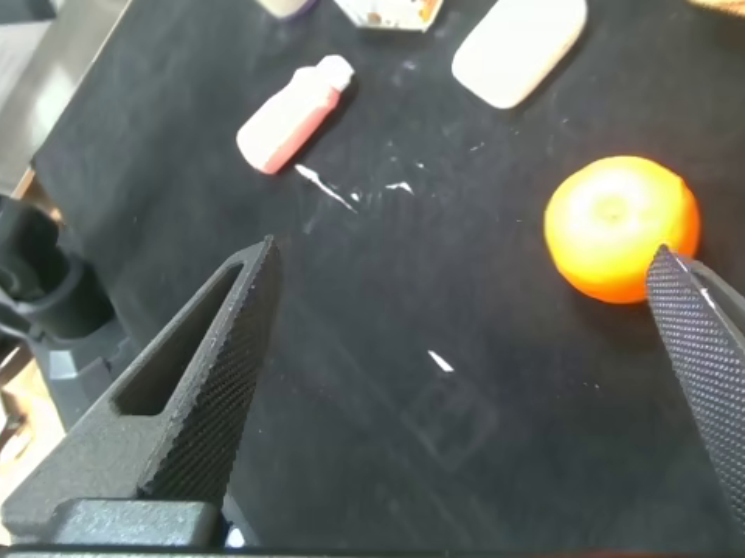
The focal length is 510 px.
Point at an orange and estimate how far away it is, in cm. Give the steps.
Pixel: (620, 225)
Opposite edges: (564, 275), (678, 175)
Apparent size = √((678 − 564)² + (275 − 175)²) = 152 px
True size ≈ 7.2 cm
Depth = focal length × true size ÷ apparent size = 510 × 7.2 ÷ 152 = 24.2 cm
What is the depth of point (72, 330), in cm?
54.3
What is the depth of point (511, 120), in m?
0.34
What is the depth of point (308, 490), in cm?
34.6
